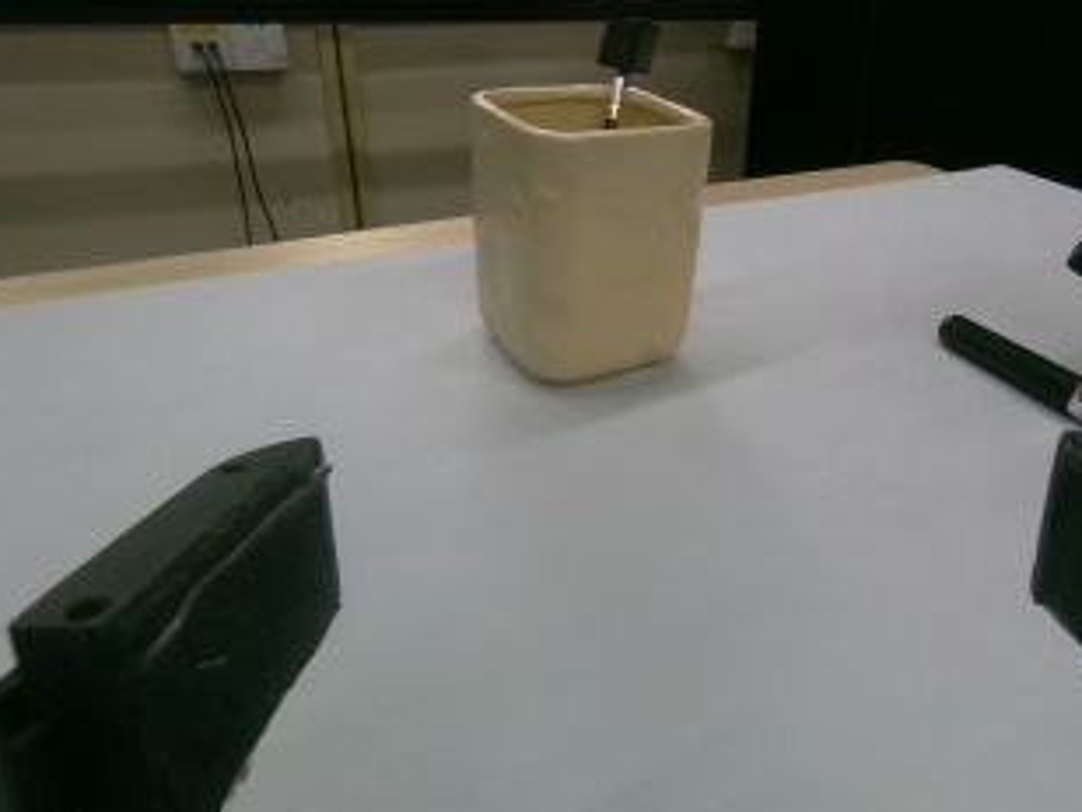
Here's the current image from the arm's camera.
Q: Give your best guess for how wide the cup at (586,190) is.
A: Around 9.4 centimeters.
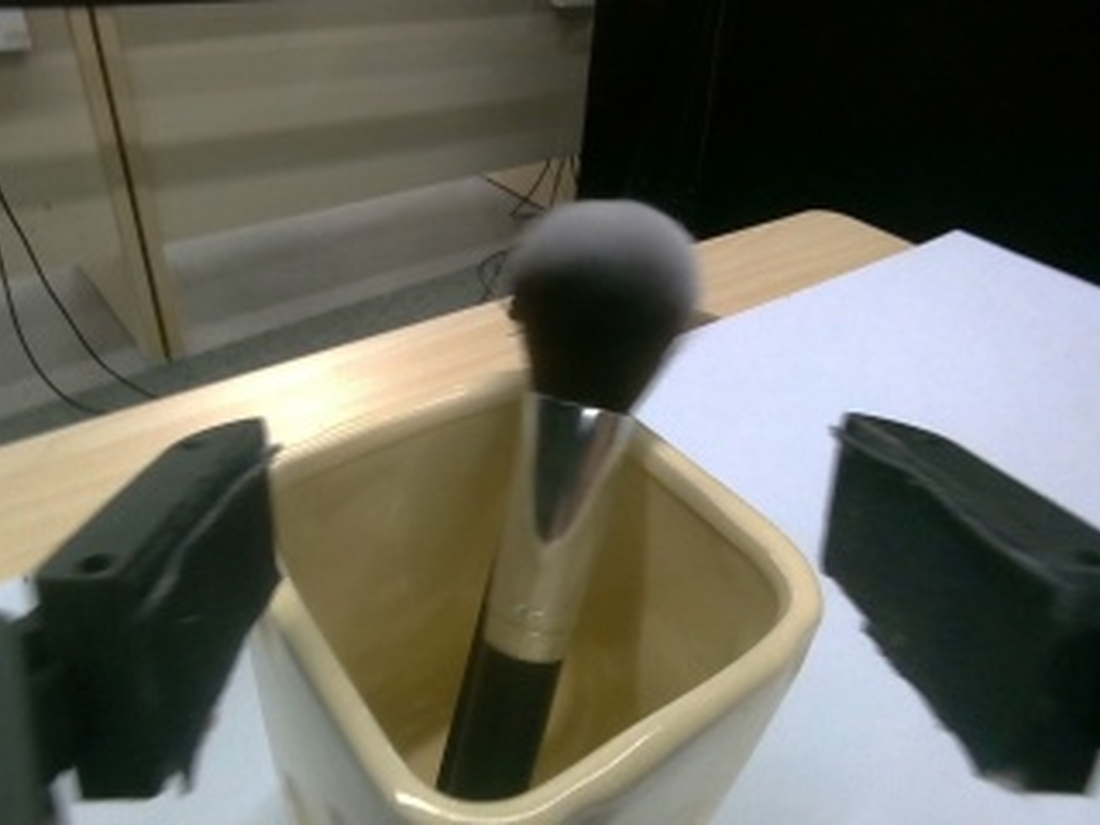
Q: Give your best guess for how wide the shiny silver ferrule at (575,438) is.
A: Around 1.7 centimeters.
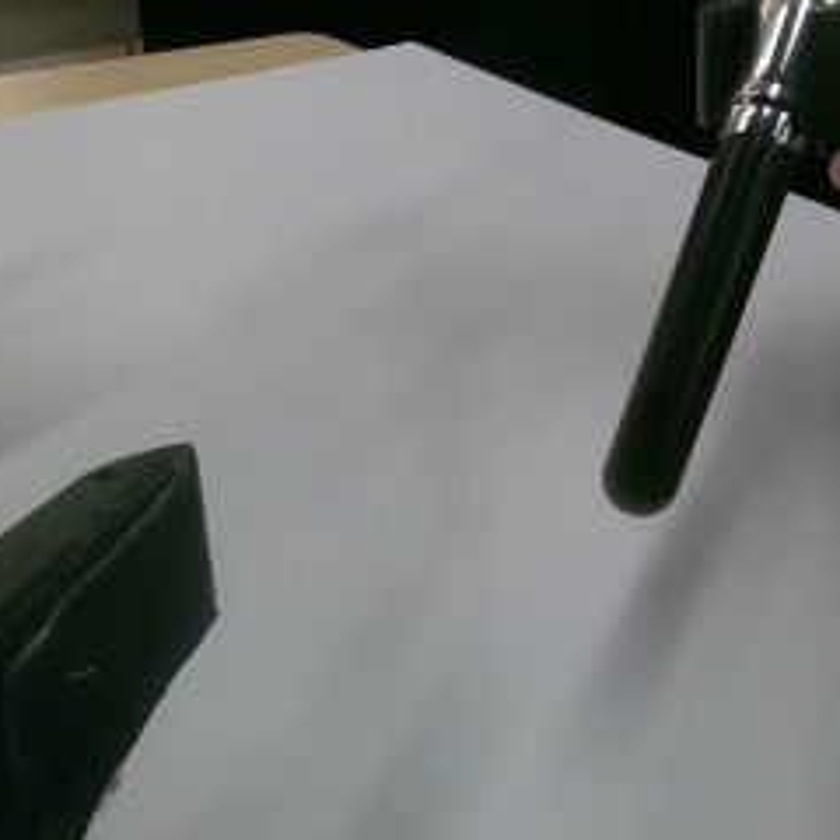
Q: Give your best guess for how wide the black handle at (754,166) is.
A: Around 1.6 centimeters.
